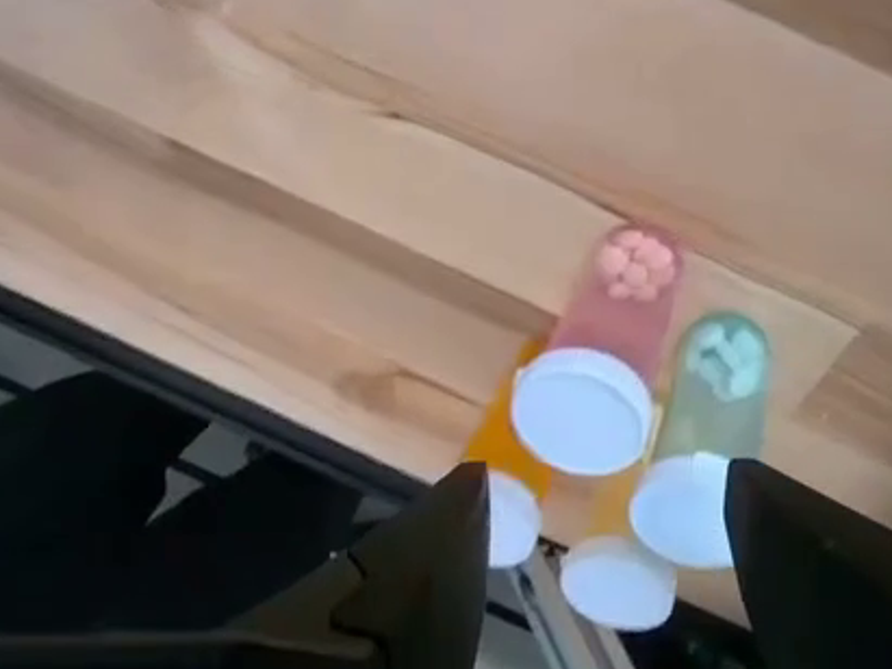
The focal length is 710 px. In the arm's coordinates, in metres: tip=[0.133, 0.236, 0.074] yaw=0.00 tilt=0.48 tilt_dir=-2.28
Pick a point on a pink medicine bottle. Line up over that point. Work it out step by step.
Pink medicine bottle: at (584, 398)
Where the gripper would land: (708, 226)
Gap right in the image ~ -0.012 m
Gap up in the image ~ -0.005 m
Image right, in the arm's axes = (cos(yaw), sin(yaw)) = (cos(0.00), sin(0.00)) = (1.000, 0.000)
Image up, in the arm's axes = (-sin(yaw), cos(yaw)) = (0.000, 1.000)
Move = gap right * image right + gap up * image up = -0.012 * (1.000, 0.000) + (-0.005) * (0.000, 1.000) = (-0.012, -0.005) m
Target = tip + move = (0.133, 0.236) + (-0.012, -0.005) = (0.121, 0.231) m
Length of the move = sqrt((-0.012)**2 + (-0.005)**2) = 0.013 m
Already lined up (within 0.02 m)? 0.013 < 0.02, so yes
